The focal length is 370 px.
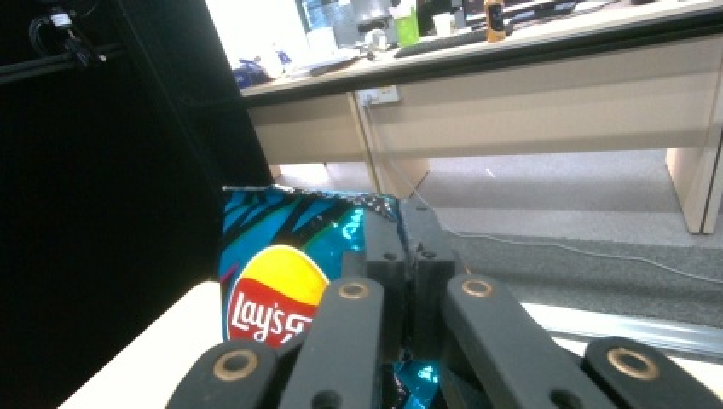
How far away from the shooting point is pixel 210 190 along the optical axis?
53.89 inches

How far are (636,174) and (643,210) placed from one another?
11.06 inches

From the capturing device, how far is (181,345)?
470mm

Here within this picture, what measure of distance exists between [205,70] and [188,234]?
1.949 feet

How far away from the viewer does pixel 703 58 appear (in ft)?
3.266

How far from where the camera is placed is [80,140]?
1097 millimetres

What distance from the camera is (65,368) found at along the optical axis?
108.9cm

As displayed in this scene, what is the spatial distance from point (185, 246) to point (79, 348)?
0.431 metres

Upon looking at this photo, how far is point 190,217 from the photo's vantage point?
138.1 centimetres

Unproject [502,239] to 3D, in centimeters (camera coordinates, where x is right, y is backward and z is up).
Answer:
(56.7, -149.1, -13.8)

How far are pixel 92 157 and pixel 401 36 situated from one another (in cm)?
126.4

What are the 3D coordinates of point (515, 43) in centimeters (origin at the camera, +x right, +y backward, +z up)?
(32.4, -77.2, 33.9)

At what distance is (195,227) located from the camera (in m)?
1.399

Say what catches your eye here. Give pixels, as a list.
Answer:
- crinkled blue foil (290,230)

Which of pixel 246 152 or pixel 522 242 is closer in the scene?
pixel 246 152

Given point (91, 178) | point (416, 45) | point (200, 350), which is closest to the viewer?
point (200, 350)

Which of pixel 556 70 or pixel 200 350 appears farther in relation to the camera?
pixel 556 70

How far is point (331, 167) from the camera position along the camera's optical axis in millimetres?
2491
